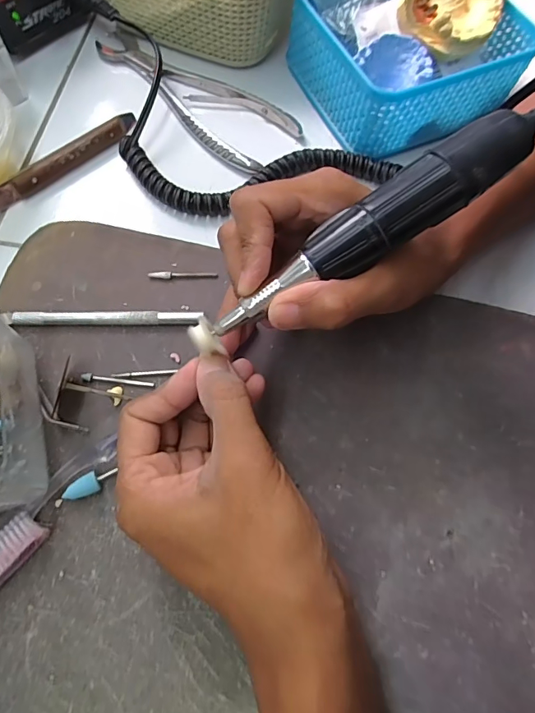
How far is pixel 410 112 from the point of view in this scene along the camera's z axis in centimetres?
29.3

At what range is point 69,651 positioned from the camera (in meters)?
0.225

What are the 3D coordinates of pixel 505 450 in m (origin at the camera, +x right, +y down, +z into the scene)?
(0.125, 0.045, 0.271)

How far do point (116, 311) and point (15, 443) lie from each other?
0.089 metres

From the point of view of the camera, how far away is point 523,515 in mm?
262

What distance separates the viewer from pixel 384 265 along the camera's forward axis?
0.686 feet

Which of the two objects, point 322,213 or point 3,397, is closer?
point 322,213

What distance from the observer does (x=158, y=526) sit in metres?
0.191

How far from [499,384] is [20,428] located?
0.265 m

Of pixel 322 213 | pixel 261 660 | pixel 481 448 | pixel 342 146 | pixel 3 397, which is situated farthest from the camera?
pixel 342 146

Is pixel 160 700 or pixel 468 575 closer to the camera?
pixel 160 700

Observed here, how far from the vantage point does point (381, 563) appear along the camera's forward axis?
249mm

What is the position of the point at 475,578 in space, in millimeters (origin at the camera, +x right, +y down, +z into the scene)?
(97, 102, 252)

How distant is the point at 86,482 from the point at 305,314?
142 millimetres

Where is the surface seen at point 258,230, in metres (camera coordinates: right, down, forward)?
(-0.005, -0.058, 0.198)

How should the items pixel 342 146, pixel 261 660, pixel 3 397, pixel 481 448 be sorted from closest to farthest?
pixel 261 660 < pixel 3 397 < pixel 481 448 < pixel 342 146

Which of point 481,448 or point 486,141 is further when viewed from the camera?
point 481,448

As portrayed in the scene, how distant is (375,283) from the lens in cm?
20.8

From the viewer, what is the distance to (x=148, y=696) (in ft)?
0.733

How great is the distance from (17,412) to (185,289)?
0.117 metres

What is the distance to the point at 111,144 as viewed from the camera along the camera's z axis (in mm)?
309

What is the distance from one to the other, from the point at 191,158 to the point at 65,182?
0.312 ft

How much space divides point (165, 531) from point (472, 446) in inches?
6.75
